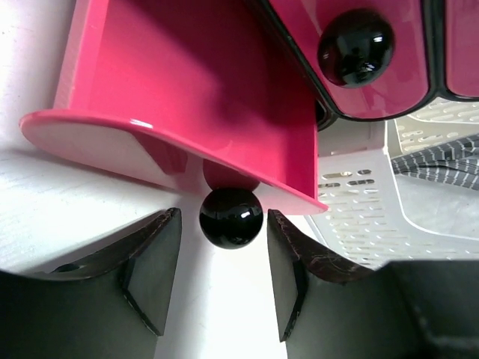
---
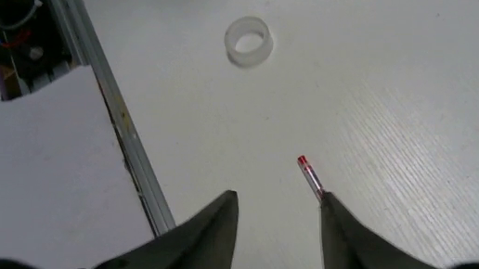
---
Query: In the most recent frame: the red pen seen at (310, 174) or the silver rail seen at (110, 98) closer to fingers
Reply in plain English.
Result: The red pen is nearer.
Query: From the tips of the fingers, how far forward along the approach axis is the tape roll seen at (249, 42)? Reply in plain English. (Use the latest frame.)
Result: I'd say 28.0 cm.
